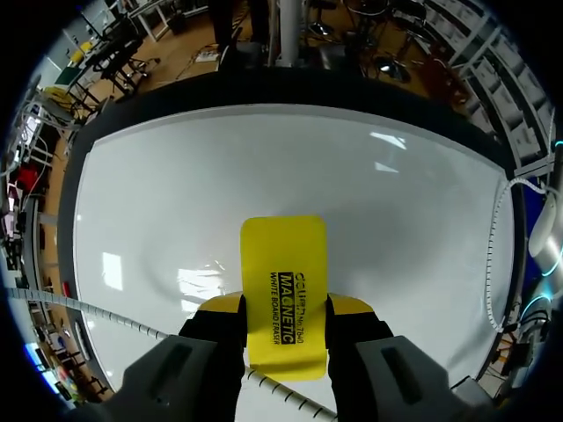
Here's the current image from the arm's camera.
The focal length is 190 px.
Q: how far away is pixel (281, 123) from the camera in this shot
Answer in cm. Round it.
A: 17 cm.
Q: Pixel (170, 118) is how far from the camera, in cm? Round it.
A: 18 cm.
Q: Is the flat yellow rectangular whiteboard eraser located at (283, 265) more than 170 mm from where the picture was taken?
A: No.
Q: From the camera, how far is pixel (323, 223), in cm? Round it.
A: 10 cm.
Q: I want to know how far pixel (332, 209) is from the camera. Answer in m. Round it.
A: 0.16 m.
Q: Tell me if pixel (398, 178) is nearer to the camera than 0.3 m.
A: Yes.
